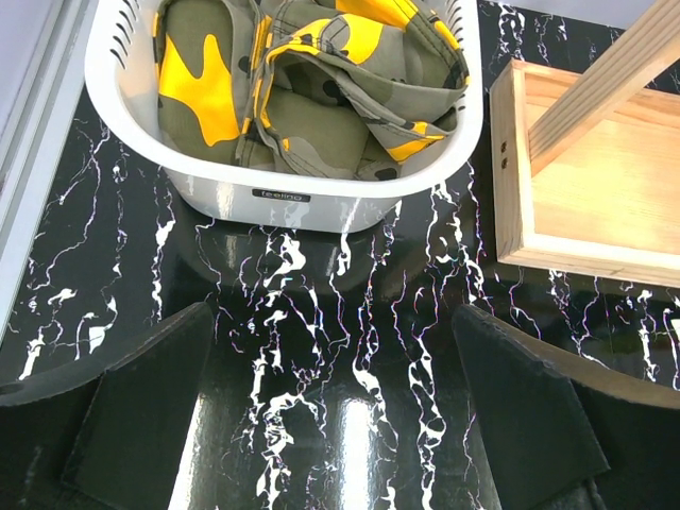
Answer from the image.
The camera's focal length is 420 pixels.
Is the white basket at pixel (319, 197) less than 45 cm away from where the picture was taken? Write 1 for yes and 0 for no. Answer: 1
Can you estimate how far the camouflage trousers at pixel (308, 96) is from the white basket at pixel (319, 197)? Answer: 8.8 cm or so.
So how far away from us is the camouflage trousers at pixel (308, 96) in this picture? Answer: Somewhere near 33.6 cm.
